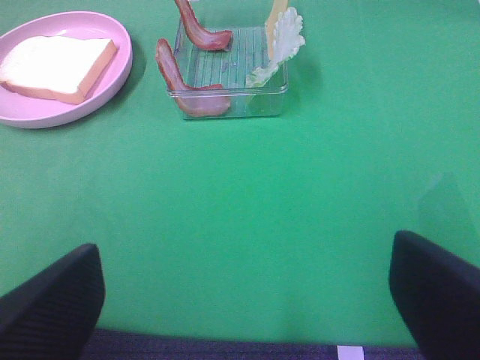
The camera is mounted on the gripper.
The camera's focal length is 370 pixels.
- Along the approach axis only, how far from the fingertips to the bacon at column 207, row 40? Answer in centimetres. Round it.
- 44 centimetres
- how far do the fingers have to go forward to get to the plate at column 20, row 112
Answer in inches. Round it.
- 14 inches
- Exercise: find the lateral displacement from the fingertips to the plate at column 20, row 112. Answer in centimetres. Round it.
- Left by 26 centimetres
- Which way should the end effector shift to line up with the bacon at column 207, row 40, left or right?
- Left
